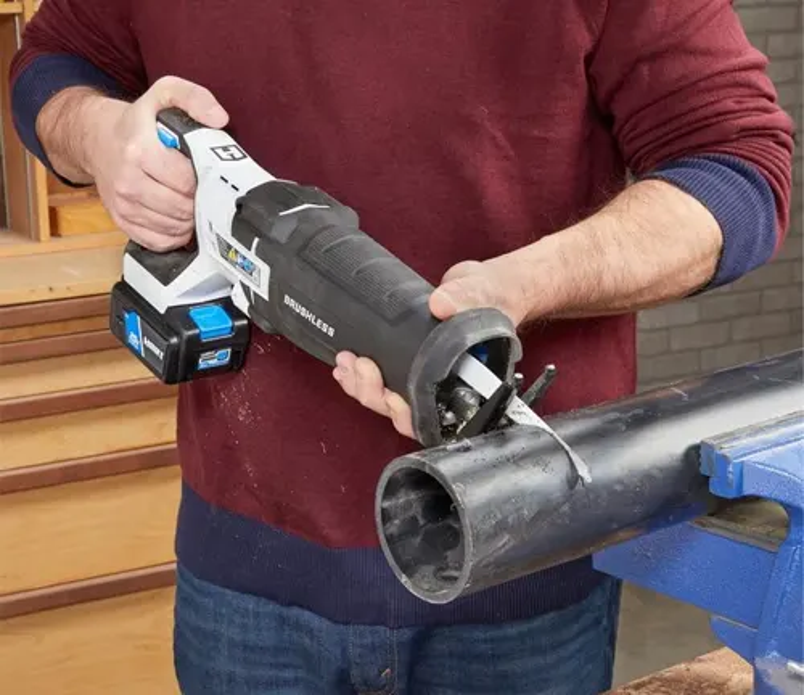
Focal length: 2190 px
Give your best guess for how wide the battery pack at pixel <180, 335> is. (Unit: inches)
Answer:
About 2.5 in
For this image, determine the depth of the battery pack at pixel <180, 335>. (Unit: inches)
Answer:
About 67.9 in
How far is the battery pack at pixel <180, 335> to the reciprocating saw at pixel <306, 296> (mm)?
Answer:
About 207 mm
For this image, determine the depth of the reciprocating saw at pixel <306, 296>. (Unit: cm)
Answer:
About 154.9 cm
